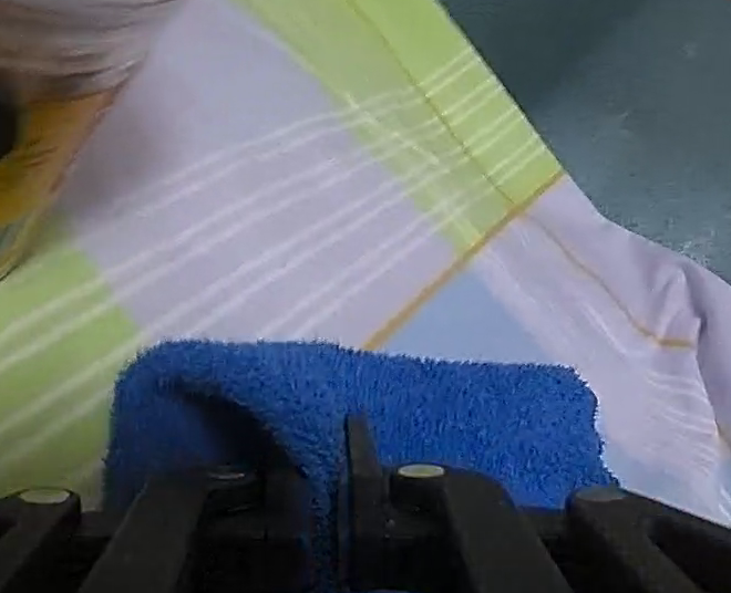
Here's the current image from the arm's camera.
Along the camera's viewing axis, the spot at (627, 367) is 12.6 inches out.
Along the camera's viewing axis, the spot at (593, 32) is 17.8 inches out.
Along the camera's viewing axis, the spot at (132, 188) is 8.2 inches out.
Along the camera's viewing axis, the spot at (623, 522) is 3.4 inches out.
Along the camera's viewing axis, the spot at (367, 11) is 14.1 inches out.
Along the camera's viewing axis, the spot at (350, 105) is 12.1 inches out.
